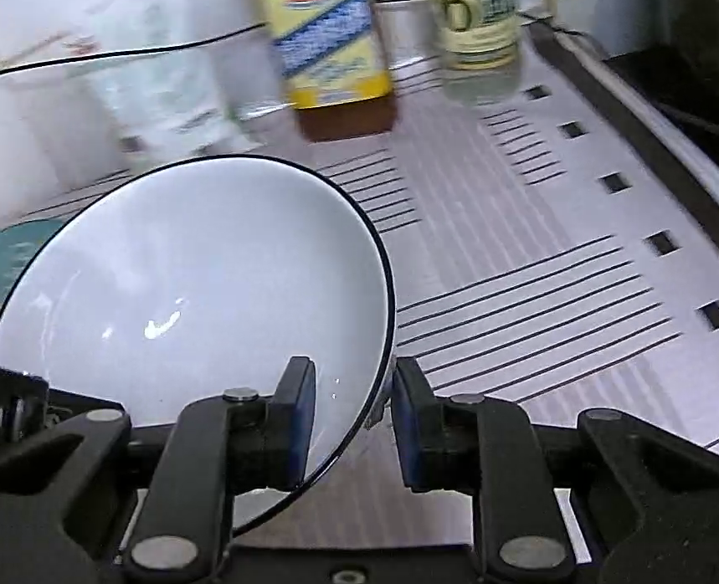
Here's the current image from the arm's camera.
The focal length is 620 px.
**Question:** Compared to the spot at pixel 306,576, how much farther from the lens is the spot at pixel 156,24? Use a full sentence.
**Answer:** Taking the spot at pixel 306,576 as the reference, the spot at pixel 156,24 is farther away by 0.327 metres.

**Question:** Note to self: check how much farther the spot at pixel 435,216 is from the camera than the spot at pixel 462,350. Use a full sentence.
**Answer:** Seen from the camera, the spot at pixel 435,216 lies further off than the spot at pixel 462,350 by about 0.064 metres.

**Question:** Looking at this photo, what's the depth of the spot at pixel 654,316? Use a full sentence.
**Answer:** The depth of the spot at pixel 654,316 is 0.303 metres.

**Question:** how about the spot at pixel 174,120, is it farther than 0.72 metres from the camera
(Y/N)
**Answer:** N.

